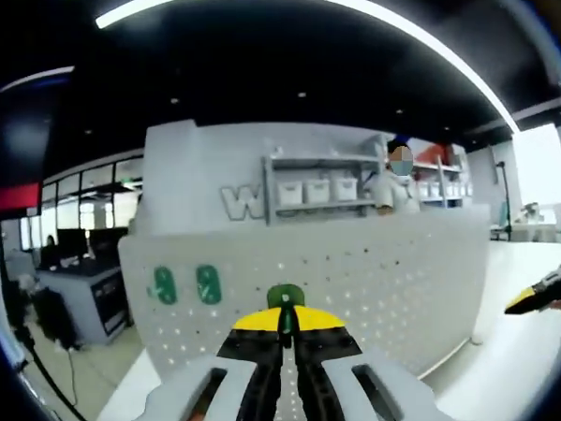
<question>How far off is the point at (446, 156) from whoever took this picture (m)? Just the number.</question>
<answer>3.34</answer>
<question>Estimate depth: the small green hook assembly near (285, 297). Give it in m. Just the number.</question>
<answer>0.12</answer>
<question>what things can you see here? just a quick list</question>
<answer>gripper, green parts, board with holes, shelves, white bins, person, desk, ceiling lights</answer>
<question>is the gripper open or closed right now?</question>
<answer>it looks closed, with its tips together around a green part.</answer>
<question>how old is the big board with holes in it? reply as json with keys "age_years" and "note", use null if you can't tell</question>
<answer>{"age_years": null, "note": "can't tell the board's age from a photo"}</answer>
